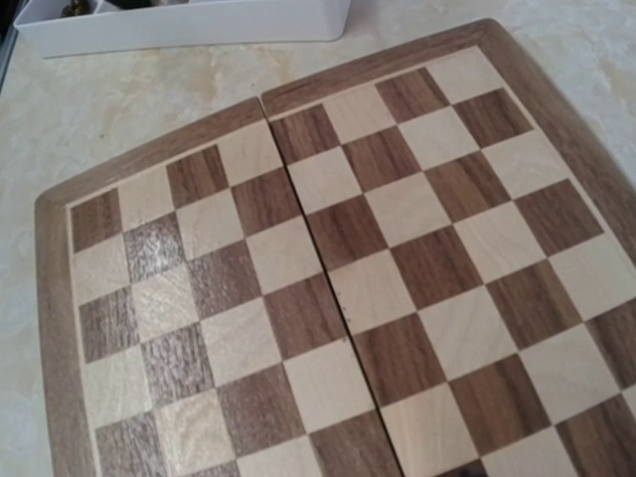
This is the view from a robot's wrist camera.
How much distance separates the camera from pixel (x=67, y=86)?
The camera is 355 mm from pixel (x=67, y=86).
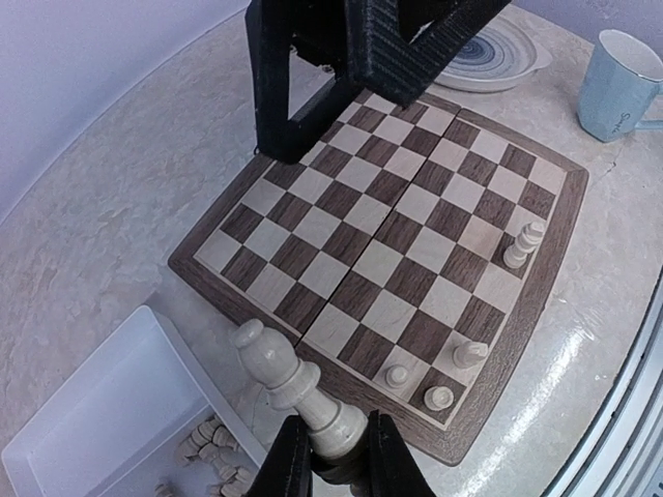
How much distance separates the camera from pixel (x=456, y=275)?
The camera is 264 mm from pixel (x=456, y=275).
